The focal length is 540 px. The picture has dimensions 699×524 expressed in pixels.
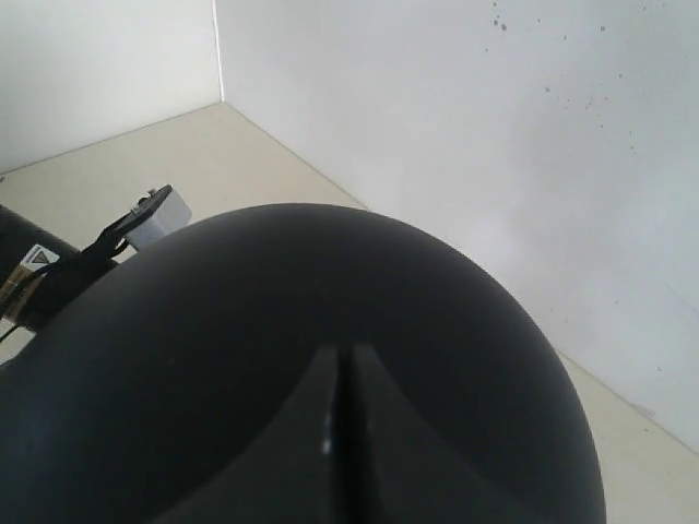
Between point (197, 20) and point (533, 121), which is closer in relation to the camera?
point (533, 121)

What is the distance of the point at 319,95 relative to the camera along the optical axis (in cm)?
74.5

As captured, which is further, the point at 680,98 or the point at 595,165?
the point at 595,165

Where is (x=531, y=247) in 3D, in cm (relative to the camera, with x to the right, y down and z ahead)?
(20.0, 1.0, 58.8)

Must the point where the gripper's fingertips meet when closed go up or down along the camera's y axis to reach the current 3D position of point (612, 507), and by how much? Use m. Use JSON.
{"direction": "down", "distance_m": 0.213}

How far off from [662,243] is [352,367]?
1.526 feet

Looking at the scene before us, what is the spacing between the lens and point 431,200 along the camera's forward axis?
0.667 m

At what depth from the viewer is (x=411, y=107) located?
624 millimetres

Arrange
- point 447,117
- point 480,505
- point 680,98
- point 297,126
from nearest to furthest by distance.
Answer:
point 480,505
point 680,98
point 447,117
point 297,126

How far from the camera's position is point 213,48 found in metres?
0.882

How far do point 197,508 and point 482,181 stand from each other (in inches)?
22.31

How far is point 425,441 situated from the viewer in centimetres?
7.9

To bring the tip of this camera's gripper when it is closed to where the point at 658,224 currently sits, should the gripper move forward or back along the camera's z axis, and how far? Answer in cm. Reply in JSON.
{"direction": "forward", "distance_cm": 35.1}

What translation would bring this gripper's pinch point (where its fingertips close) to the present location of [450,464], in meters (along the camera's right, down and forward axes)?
(0.014, -0.001, -0.047)

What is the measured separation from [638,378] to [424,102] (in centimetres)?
36.9

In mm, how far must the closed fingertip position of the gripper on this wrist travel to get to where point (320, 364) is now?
19

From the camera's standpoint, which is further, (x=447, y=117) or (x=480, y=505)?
(x=447, y=117)

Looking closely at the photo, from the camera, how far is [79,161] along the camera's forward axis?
31.72 inches

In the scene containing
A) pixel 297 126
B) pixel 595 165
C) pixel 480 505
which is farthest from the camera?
pixel 297 126

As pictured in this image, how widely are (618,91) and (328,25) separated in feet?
1.192

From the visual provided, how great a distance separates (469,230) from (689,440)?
1.006 feet

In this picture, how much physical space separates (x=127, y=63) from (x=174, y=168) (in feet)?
0.546

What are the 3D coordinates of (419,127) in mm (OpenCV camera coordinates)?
(84, -129, 628)

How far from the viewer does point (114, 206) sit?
2.415ft

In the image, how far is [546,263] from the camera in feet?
1.912

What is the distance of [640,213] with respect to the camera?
479 mm

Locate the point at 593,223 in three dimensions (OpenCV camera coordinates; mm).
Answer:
(235, -14, 519)
